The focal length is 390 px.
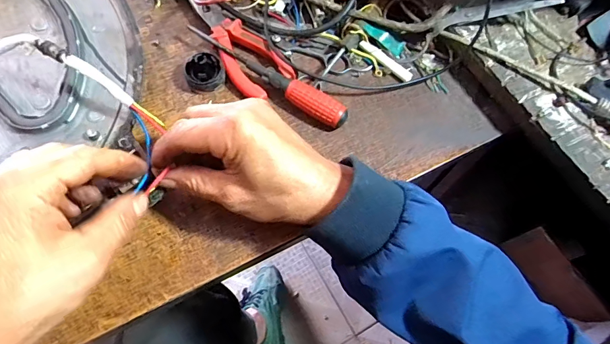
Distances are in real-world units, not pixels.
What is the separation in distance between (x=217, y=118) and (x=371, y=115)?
163 mm

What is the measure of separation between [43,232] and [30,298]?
3.3 centimetres

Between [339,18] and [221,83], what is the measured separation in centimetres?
12.8

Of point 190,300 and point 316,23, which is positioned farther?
point 190,300

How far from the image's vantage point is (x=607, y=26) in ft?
1.174

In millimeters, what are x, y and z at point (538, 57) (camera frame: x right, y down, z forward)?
(214, -105, 358)

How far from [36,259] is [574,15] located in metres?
0.465

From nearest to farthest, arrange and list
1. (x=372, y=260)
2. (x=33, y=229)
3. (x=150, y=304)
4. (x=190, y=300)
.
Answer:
(x=33, y=229) < (x=372, y=260) < (x=150, y=304) < (x=190, y=300)

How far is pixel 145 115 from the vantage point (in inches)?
11.99

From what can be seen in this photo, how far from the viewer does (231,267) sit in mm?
305

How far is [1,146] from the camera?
0.298 meters

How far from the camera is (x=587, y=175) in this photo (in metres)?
0.315

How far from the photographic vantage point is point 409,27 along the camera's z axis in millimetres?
364

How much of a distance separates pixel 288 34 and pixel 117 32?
6.04 inches

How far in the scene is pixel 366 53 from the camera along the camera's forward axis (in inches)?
15.12

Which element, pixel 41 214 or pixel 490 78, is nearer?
pixel 41 214

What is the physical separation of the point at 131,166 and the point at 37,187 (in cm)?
6.4

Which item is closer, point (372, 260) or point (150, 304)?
point (372, 260)

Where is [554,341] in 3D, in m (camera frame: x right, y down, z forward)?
(0.180, 0.122, 0.280)

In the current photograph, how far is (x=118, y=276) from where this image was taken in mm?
299

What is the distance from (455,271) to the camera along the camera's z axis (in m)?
0.268

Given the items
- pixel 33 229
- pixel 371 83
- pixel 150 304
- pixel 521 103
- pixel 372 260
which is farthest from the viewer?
pixel 371 83

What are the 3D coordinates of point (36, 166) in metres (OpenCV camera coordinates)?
(-0.142, -0.003, 0.208)
